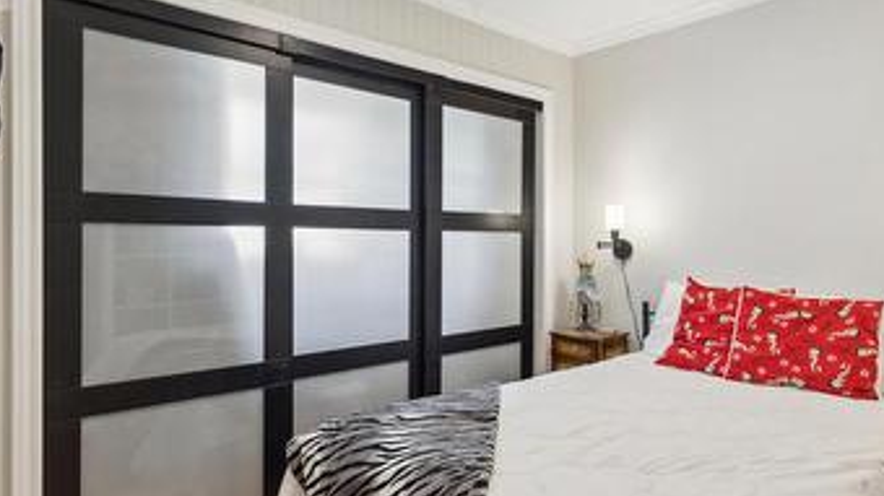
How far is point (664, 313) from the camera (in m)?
3.160
